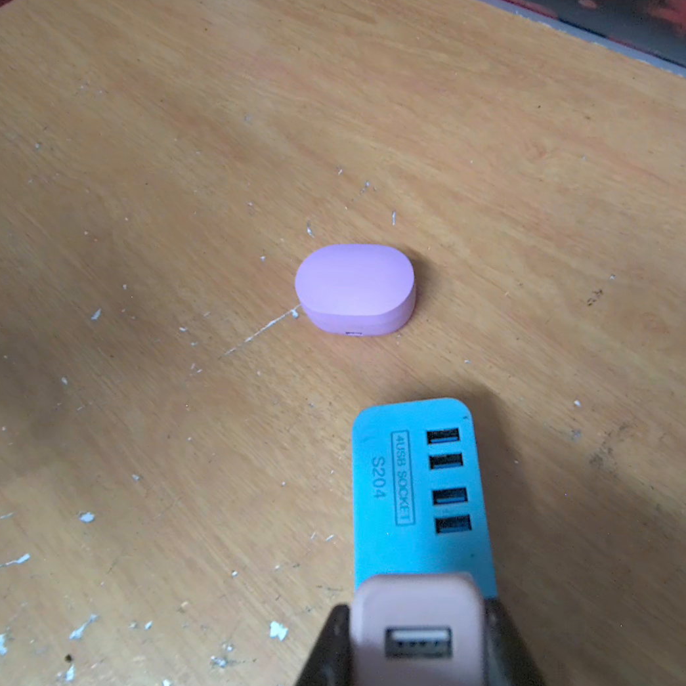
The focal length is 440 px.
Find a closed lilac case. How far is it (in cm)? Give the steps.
Location: (354, 289)
Endpoints: (295, 289), (415, 289)
Apparent size = 415 - 295 = 120 px
True size: about 5.9 cm
Distance = focal length * true size / apparent size = 440 * 5.9 / 120 = 21.6 cm
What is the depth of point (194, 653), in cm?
17.5
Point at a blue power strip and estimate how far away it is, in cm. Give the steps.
Location: (407, 482)
Endpoints: (354, 501), (482, 497)
Apparent size = sqrt((482 - 354)^2 + (501 - 497)^2) = 128 px
True size: about 4.8 cm
Distance = focal length * true size / apparent size = 440 * 4.8 / 128 = 16.5 cm
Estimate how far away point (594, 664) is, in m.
0.164
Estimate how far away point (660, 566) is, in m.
0.176
